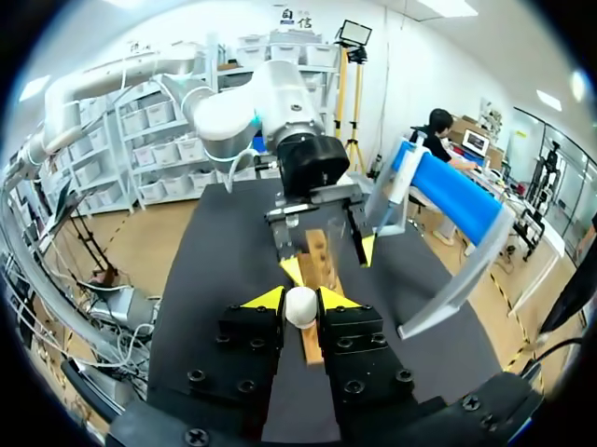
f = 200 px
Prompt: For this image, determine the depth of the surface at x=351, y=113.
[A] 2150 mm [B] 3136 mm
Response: [A]

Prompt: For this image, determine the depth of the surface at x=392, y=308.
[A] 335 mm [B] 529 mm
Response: [A]

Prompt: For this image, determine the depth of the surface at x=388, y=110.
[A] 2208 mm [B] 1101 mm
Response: [A]

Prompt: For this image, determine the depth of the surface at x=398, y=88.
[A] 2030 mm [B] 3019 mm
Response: [A]

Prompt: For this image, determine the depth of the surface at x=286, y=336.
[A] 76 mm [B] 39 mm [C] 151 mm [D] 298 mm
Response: [D]

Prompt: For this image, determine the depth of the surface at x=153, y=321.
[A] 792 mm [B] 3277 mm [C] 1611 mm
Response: [A]

